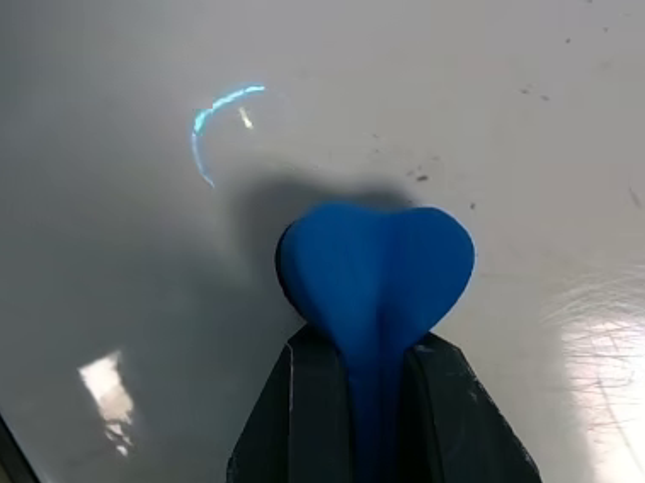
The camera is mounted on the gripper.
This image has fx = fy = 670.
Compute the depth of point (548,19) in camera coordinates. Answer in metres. 0.127 m
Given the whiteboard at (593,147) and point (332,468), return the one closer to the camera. point (332,468)
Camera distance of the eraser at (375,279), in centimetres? 11.3 cm
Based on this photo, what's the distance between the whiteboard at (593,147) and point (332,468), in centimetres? 8.2 cm
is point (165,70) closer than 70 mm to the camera no
